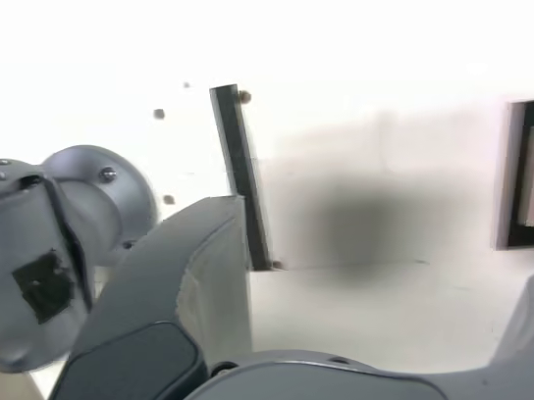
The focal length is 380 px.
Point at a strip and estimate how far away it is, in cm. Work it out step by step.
Pixel: (241, 176)
Edges: (222, 87), (261, 270)
Apparent size = sqrt((261 - 222)^2 + (270 - 87)^2) = 187 px
Real size: about 14.8 cm
Depth = focal length * real size / apparent size = 380 * 14.8 / 187 = 30.1 cm
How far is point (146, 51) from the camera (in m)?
0.262
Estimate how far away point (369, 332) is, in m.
0.337
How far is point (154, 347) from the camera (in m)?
0.069
